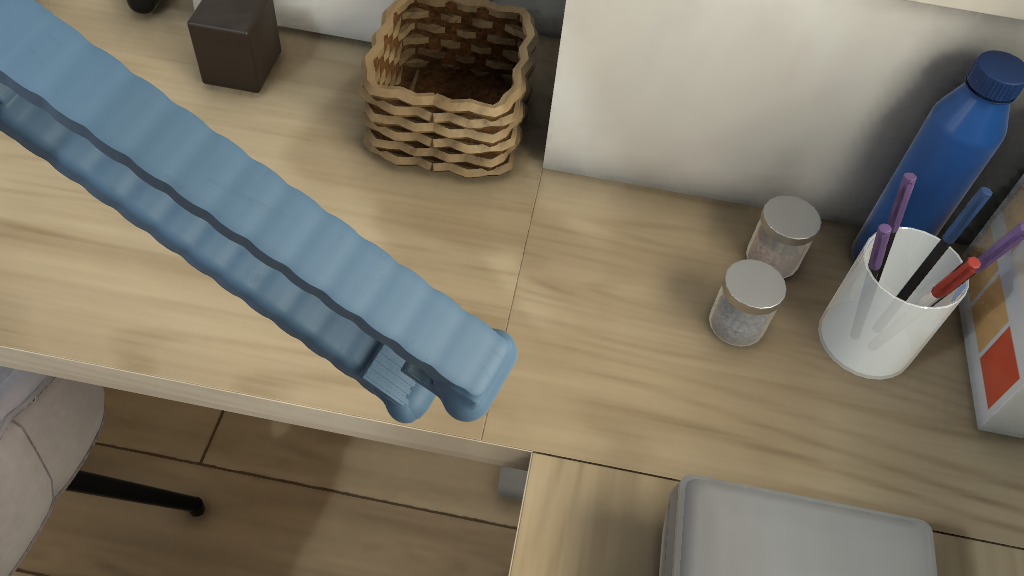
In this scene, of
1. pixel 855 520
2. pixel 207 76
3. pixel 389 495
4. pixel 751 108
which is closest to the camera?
pixel 855 520

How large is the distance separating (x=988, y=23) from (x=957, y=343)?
0.266m

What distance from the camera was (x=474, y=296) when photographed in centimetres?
75.6

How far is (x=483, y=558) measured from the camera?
1393 millimetres

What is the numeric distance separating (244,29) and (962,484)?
724 millimetres

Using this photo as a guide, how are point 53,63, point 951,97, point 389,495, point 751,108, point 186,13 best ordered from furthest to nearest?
point 389,495, point 186,13, point 751,108, point 951,97, point 53,63

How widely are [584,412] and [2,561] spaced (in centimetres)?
60.2

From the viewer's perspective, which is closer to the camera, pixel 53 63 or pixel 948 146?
pixel 53 63

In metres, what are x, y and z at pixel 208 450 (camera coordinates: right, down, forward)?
(-0.499, 0.267, 1.468)

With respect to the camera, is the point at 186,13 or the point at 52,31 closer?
the point at 52,31

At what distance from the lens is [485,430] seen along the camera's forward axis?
68.1cm

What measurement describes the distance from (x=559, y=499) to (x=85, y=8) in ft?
2.381

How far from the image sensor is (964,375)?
2.440ft

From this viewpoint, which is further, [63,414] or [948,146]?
[63,414]

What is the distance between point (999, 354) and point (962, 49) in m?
0.237

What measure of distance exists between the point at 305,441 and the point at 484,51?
83.6cm

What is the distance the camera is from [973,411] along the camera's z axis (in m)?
0.723

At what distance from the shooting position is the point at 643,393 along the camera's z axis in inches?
28.00

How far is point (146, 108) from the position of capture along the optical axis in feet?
1.260

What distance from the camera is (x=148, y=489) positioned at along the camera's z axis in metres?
1.290

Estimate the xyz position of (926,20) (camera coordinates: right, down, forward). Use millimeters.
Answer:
(308, -198, 663)

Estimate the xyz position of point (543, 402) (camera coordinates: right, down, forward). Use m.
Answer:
(0.025, 0.090, 0.700)

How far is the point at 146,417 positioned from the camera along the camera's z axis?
58.89 inches
